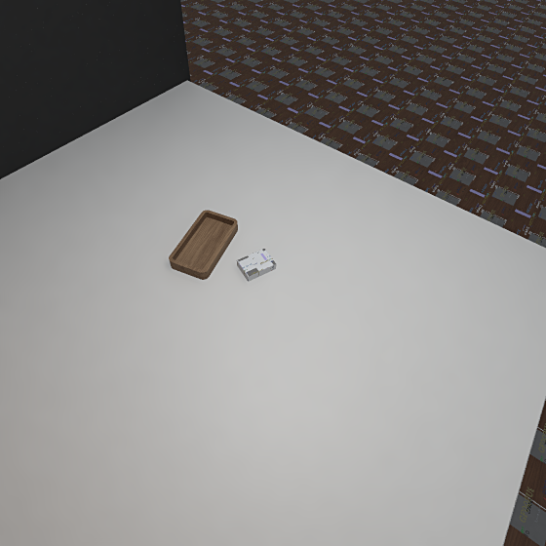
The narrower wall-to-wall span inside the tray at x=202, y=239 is 0.063 meters.
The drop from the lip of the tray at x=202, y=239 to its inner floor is 0.014 meters.
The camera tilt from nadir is 36°.
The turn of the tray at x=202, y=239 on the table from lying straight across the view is 68°.
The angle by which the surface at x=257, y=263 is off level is 0°.
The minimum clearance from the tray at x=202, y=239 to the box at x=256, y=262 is 0.035 meters.
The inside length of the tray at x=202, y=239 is 0.129 meters.
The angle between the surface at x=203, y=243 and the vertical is 90°.
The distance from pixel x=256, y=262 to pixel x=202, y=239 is 0.122 meters.
